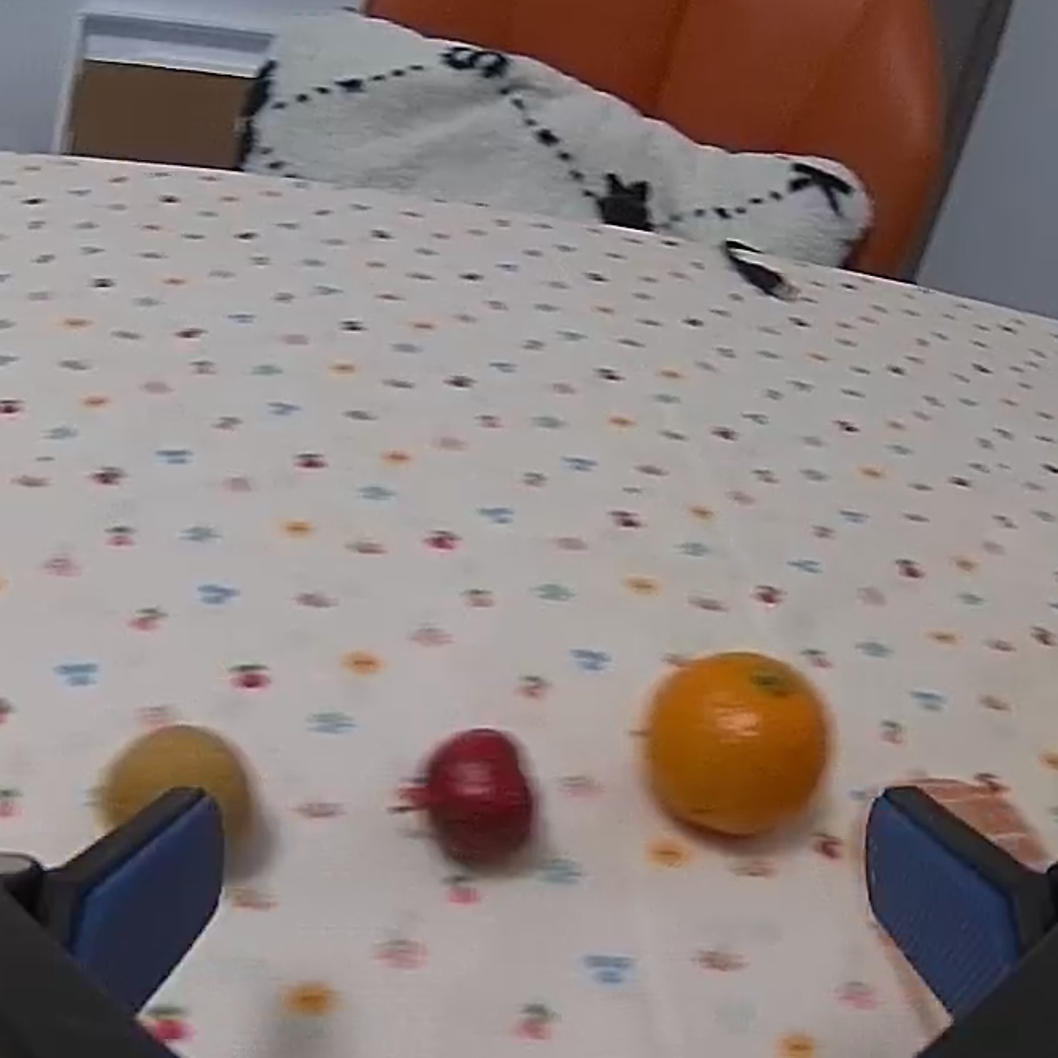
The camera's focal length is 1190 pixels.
Q1. To make space for a caption beside the small dark red fruit at <478, 800>, away from the orange at <733, 722>, should the image be padded on the left or right edge?
A1. Left

Q2. With a barrier placed midway between the small dark red fruit at <478, 800> and the orange at <733, 722>, which side of it in the image, right or left, would the arm reach to grab the orange at <733, 722>?
A2. Right

